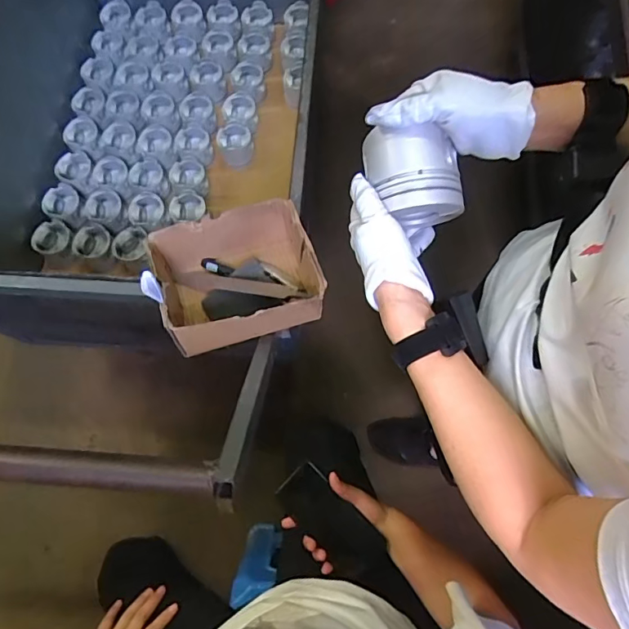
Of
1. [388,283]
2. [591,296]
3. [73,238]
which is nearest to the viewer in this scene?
[591,296]

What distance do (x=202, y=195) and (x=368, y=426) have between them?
73.2 centimetres

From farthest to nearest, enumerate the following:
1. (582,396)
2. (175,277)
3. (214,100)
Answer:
(214,100)
(175,277)
(582,396)

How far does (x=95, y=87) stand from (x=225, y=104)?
35.9 cm

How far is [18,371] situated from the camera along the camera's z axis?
1340 mm

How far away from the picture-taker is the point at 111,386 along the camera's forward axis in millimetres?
1342

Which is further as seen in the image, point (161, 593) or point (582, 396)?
point (161, 593)

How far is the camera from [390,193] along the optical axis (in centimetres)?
44.4

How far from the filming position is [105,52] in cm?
132.8

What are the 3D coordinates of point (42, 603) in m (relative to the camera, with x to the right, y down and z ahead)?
(-0.662, 0.702, 1.154)

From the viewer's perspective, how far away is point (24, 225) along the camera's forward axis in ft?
3.773

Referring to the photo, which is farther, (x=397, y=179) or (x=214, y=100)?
(x=214, y=100)

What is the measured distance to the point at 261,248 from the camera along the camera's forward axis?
715mm

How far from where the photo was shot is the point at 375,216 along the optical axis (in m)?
0.430

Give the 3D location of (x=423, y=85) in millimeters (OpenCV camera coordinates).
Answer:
(99, -208, 431)

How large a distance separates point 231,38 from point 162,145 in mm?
430

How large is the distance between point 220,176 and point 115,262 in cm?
35.6

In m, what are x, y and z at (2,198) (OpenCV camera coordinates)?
(-0.727, -0.269, 1.105)

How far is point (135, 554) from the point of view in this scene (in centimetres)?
81.7

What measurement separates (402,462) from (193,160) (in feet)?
3.134

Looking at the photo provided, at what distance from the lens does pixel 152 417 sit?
50.81 inches

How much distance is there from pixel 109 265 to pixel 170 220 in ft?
0.600

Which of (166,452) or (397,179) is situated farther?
(166,452)
